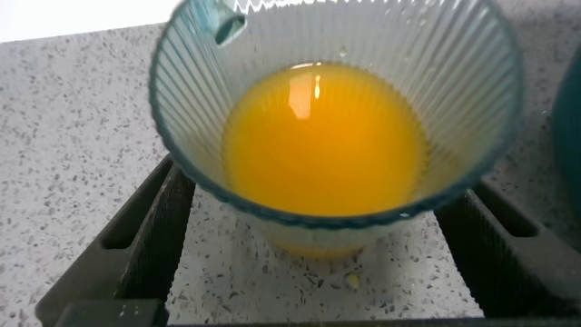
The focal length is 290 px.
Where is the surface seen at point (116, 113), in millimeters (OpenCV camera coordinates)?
(-116, -34, 201)

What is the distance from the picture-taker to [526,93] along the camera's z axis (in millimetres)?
183

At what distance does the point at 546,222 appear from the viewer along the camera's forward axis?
0.489 feet

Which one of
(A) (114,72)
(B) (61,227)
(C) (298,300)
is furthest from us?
(A) (114,72)

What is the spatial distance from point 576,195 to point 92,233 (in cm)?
25.6

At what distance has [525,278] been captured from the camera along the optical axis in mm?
72

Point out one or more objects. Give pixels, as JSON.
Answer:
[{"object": "liquid", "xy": [323, 136]}]

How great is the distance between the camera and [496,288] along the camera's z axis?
0.082 m

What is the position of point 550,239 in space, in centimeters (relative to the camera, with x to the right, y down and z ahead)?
(7.2, 2.1, 7.9)

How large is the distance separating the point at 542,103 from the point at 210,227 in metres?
0.214

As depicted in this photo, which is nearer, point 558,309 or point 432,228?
point 558,309

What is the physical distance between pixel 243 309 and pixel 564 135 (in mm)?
186

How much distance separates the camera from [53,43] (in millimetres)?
238

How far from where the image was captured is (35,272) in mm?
158

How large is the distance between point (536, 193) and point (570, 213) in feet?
0.055

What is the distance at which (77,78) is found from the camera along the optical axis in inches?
8.57

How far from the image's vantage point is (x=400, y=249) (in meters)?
0.149

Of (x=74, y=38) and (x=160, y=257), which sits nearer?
(x=160, y=257)
